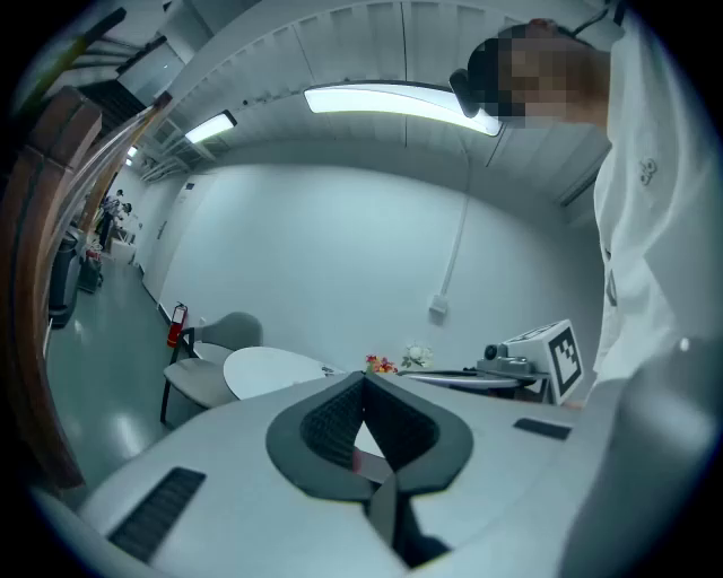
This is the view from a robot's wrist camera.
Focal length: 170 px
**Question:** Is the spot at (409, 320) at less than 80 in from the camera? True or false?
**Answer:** True.

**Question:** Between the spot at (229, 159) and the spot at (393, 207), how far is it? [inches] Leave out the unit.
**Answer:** 100.5

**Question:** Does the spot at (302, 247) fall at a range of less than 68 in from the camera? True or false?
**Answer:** True.

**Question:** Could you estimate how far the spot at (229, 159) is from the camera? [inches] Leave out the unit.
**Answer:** 69.1

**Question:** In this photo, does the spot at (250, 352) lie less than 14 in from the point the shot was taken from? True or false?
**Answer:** False.

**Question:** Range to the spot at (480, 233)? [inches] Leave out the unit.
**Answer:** 38.6

